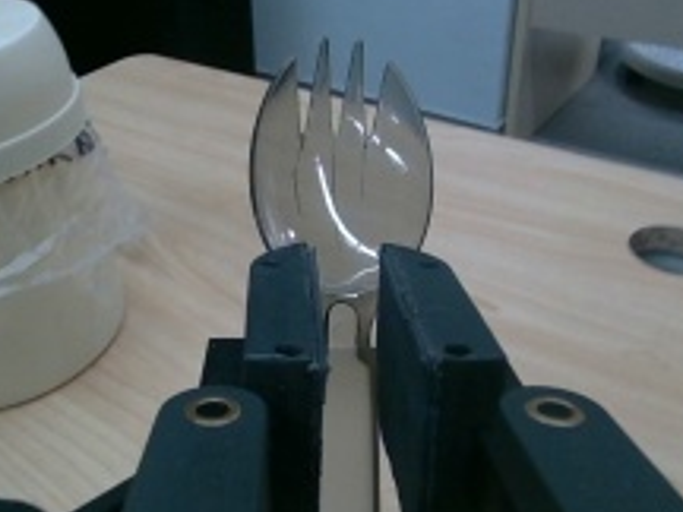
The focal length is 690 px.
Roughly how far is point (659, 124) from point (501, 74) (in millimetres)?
481

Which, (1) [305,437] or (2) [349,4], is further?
(2) [349,4]

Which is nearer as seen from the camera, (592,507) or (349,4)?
(592,507)

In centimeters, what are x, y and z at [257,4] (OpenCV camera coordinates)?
(-23.9, -71.3, 193.6)

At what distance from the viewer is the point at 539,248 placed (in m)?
0.41

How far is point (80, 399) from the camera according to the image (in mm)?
324

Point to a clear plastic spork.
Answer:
(343,165)

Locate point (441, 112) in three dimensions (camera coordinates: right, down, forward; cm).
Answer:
(25.0, -36.5, 177.3)

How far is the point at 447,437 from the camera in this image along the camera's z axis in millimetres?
77

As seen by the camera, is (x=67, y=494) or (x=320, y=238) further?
(x=67, y=494)

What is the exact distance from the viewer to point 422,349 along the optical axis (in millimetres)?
79

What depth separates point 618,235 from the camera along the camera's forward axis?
0.42 meters

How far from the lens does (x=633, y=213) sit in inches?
17.23

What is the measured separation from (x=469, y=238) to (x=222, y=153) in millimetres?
209

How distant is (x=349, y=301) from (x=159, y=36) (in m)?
1.75

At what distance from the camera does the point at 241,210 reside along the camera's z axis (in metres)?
0.46

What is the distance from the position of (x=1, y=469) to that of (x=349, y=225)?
0.22 metres

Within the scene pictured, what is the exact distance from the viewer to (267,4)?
1.92 meters
